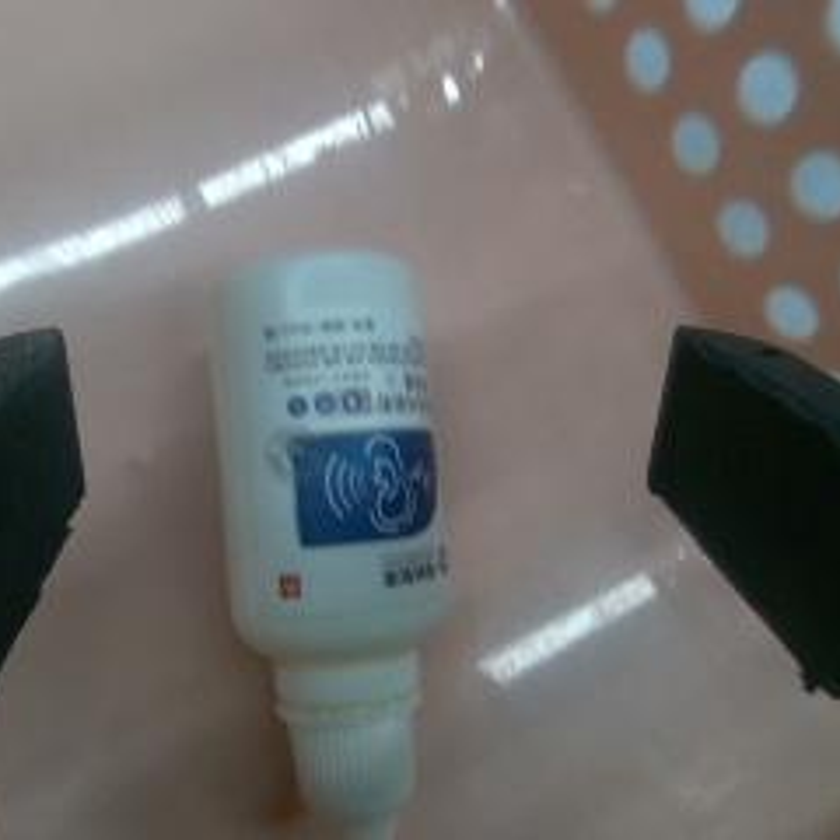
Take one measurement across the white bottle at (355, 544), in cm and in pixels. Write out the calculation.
Real size ≈ 2.8 cm
Edges: (228, 555), (441, 538)
Size in pixels = √((441 - 228)² + (555 - 538)²) = 214 px
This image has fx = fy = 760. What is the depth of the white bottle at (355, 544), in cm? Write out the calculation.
Depth = focal length × real size / size in pixels = 760 × 2.8 / 214 = 9.9 cm
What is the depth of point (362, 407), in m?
0.10
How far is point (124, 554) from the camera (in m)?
0.12
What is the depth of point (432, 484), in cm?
10.2
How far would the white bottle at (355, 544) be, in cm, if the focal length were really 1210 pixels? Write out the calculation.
Depth = focal length × real size / size in pixels = 1210 × 2.8 / 214 = 15.8 cm
